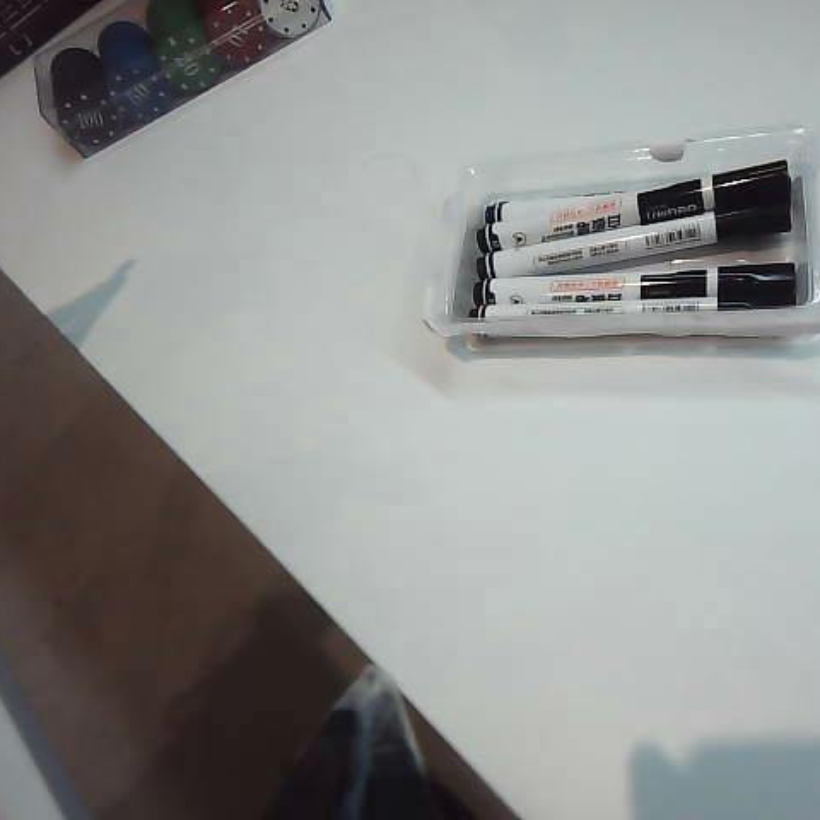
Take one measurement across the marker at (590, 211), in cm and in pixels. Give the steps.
Real span ≈ 14.4 cm
Edge pixels: (476, 229), (790, 180)
Span in pixels = √((790 - 476)² + (229 - 180)²) = 318 px
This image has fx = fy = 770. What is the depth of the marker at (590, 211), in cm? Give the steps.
Depth = focal length × real span / span in pixels = 770 × 14.4 / 318 = 34.9 cm
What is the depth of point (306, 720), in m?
0.32
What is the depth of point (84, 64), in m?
0.54
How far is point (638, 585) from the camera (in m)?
0.31
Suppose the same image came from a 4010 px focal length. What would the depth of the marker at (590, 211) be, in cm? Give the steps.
Depth = focal length × real span / span in pixels = 4010 × 14.4 / 318 = 181.6 cm
